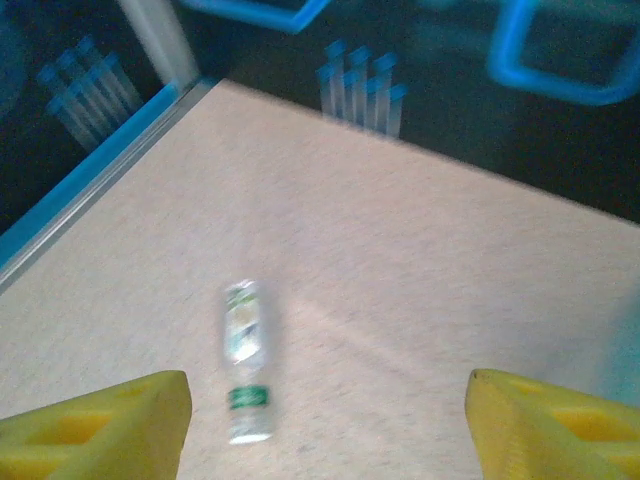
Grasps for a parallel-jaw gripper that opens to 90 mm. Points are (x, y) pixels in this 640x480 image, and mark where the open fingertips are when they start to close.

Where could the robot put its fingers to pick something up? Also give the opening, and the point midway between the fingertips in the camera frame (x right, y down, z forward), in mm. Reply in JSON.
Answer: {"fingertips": [[226, 361], [279, 355]], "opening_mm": 58, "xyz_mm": [-73, 122, 417]}

